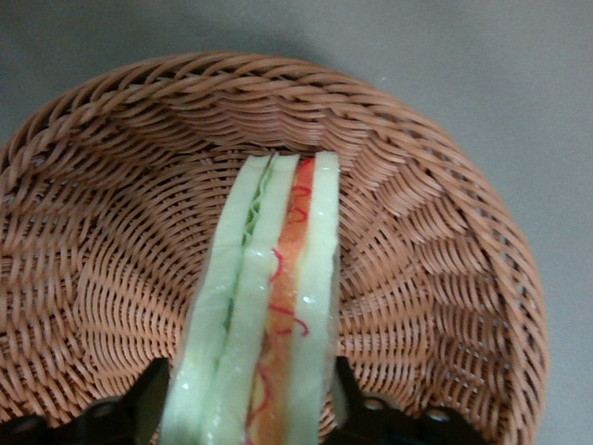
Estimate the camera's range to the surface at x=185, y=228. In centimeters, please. 20.4 centimeters
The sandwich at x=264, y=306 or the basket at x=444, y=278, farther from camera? the basket
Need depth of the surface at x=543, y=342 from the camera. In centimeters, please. 16.0 centimeters
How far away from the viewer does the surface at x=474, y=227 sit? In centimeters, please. 14.9 centimeters
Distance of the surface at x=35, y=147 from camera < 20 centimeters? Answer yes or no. yes
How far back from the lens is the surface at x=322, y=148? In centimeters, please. 17.5 centimeters
